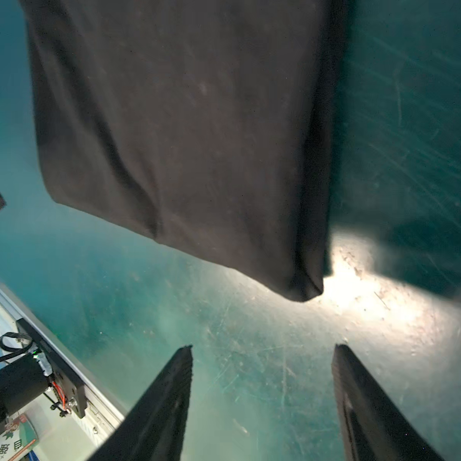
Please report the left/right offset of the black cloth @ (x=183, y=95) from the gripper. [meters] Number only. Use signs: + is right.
-0.03

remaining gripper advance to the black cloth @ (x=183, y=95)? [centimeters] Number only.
7

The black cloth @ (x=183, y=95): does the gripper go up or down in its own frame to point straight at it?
up

